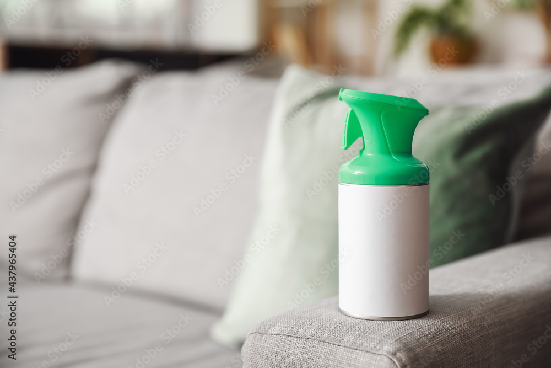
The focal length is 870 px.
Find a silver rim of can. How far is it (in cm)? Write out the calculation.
Position in the image: (384, 318)
Endpoints: (339, 310), (426, 314)
Span in the image = sqrt((426 - 339)**2 + (314 - 310)**2) = 87 px
Physical span ~ 6.3 cm
Depth = focal length * physical span / span in the image = 870 * 6.3 / 87 = 63.0 cm
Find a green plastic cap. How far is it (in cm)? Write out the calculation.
Position in the image: (382, 139)
Endpoints: (372, 94), (392, 184)
Span in the image = sqrt((392 - 372)**2 + (184 - 94)**2) = 92 px
Physical span ~ 6.7 cm
Depth = focal length * physical span / span in the image = 870 * 6.7 / 92 = 63.4 cm
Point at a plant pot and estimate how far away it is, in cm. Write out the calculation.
Position in the image: (452, 49)
Endpoints: (430, 50), (475, 49)
Span in the image = sqrt((475 - 430)**2 + (50 - 49)**2) = 45 px
Physical span ~ 15.6 cm
Depth = focal length * physical span / span in the image = 870 * 15.6 / 45 = 301.6 cm
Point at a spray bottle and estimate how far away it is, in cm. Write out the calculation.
Position in the image: (383, 211)
Endpoints: (378, 94), (386, 319)
Span in the image = sqrt((386 - 378)**2 + (319 - 94)**2) = 225 px
Physical span ~ 16.3 cm
Depth = focal length * physical span / span in the image = 870 * 16.3 / 225 = 63.0 cm
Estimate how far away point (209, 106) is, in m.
1.13
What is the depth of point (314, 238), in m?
0.83
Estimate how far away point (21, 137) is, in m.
1.31
